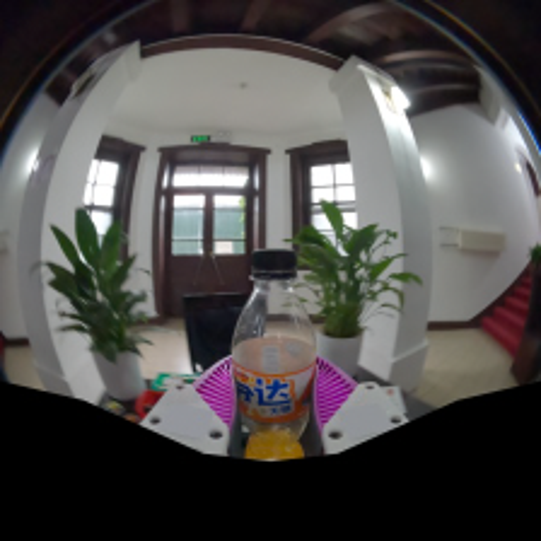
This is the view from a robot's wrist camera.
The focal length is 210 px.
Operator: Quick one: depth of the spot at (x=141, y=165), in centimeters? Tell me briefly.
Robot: From where the picture was taken, the spot at (x=141, y=165) is about 280.0 centimeters away.
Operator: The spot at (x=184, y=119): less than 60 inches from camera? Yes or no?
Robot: No
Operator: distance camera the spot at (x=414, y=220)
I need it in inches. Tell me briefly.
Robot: The estimated depth of the spot at (x=414, y=220) from the camera is 44.5 inches.
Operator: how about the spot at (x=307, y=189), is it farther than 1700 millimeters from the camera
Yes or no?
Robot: Yes
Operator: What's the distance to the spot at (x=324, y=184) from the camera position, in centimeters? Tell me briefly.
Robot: From the viewpoint of this photo, the spot at (x=324, y=184) is 345.1 centimeters away.
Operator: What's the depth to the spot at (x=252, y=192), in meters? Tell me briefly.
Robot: The spot at (x=252, y=192) sits 3.563 meters from the camera.
